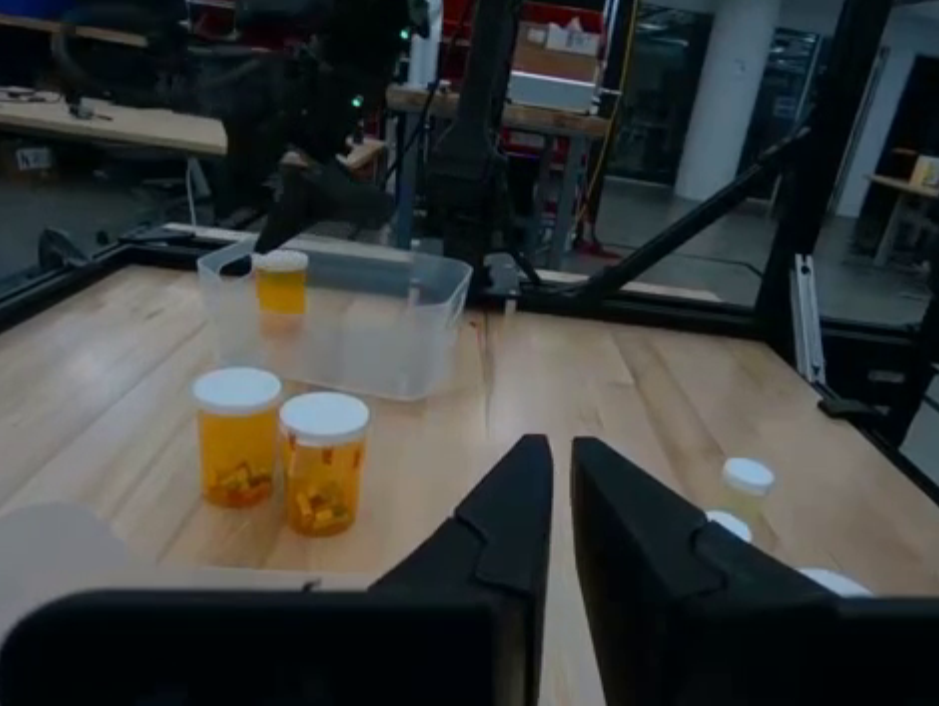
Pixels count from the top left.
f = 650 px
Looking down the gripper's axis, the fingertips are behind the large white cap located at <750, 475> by 8.6 inches.
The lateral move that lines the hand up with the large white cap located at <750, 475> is 4.8 inches right.
